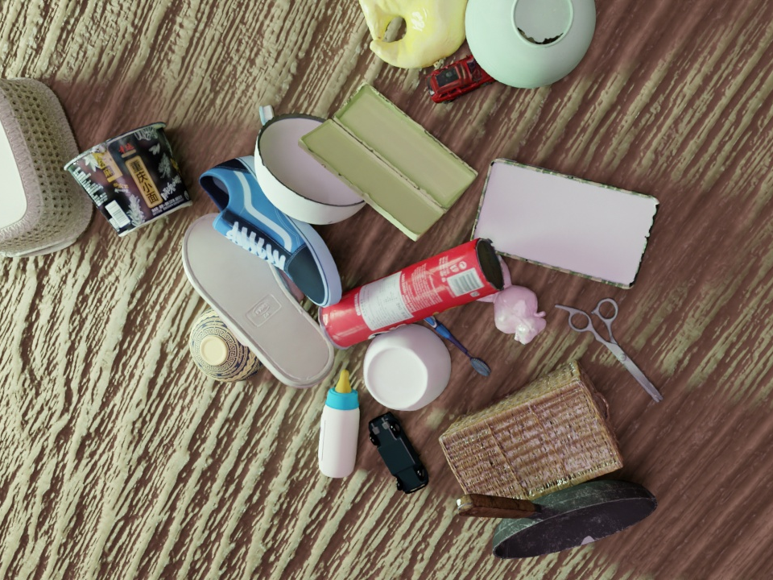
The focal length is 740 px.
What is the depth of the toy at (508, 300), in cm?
91.6
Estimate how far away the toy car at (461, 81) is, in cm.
89.0
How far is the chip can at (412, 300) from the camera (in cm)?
90.6
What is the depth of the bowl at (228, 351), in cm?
100.9
